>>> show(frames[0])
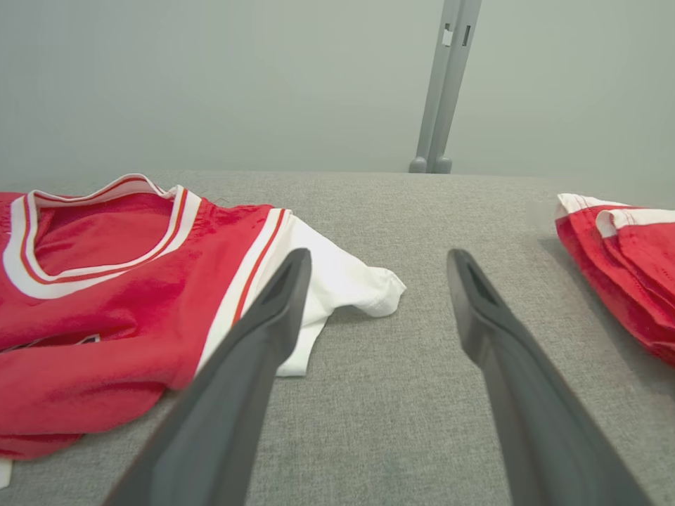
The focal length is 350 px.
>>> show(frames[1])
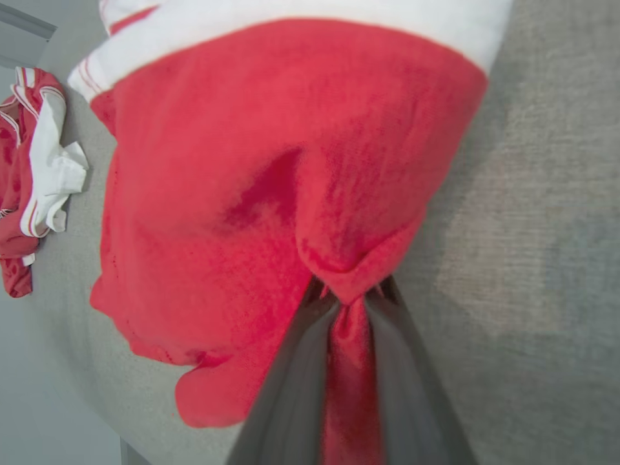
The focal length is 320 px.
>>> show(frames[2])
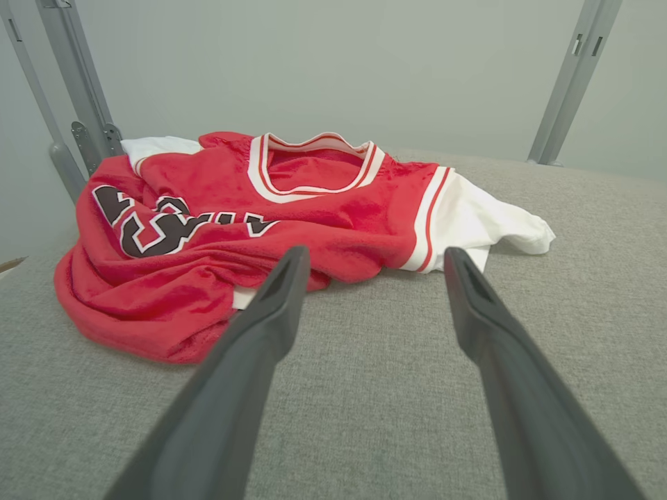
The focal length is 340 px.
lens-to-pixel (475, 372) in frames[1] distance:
9.4cm
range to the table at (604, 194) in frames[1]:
7.5cm
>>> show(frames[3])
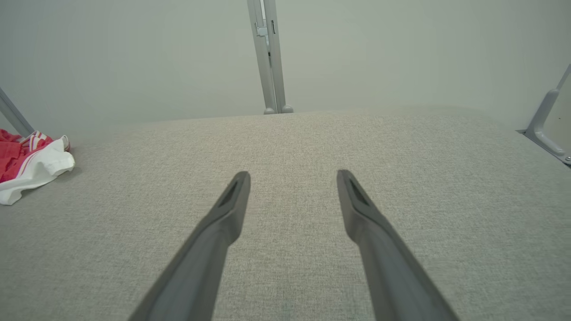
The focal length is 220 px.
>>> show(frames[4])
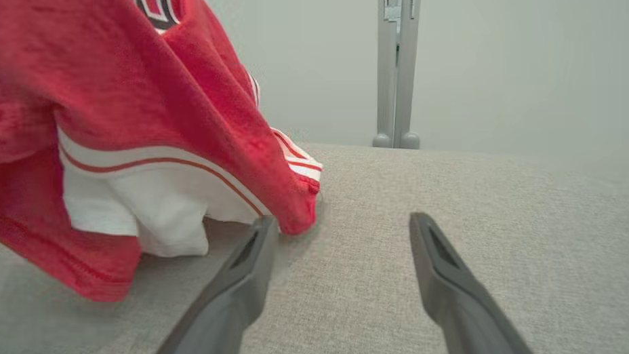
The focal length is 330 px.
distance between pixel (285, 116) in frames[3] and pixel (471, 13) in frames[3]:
62.6cm
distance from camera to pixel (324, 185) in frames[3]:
24.7cm
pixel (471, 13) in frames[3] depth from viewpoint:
57.4cm
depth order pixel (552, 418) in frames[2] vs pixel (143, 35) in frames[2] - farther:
pixel (143, 35) in frames[2]
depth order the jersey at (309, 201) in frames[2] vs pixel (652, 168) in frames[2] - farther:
pixel (652, 168) in frames[2]
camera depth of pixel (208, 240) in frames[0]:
23.4cm
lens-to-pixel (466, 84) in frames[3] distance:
68.7cm
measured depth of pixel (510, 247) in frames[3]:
17.3cm
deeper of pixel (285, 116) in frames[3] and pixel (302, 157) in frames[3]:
pixel (285, 116) in frames[3]
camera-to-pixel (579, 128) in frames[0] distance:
67.8cm
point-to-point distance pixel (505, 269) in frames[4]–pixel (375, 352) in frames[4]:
10.9cm
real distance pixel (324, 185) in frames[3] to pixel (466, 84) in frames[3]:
74.7cm
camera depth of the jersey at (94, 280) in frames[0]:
21.1cm
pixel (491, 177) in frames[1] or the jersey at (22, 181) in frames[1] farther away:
the jersey at (22, 181) in frames[1]
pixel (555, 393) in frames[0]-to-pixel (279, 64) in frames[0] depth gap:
48.5cm
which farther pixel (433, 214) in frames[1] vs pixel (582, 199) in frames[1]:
pixel (433, 214) in frames[1]
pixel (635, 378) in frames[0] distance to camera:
18.5cm
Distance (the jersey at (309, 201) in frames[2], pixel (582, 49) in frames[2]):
65.7cm
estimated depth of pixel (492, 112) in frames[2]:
64.7cm
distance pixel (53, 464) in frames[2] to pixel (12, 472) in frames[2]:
1.7cm
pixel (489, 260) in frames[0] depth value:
25.7cm
